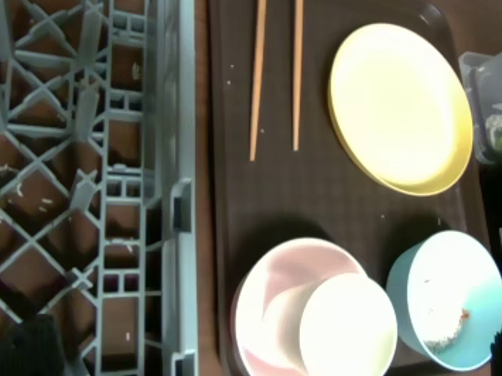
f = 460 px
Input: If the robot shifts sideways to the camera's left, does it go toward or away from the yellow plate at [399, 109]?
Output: away from
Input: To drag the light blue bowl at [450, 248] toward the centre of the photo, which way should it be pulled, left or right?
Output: left
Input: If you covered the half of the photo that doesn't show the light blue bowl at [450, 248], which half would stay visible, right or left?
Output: right
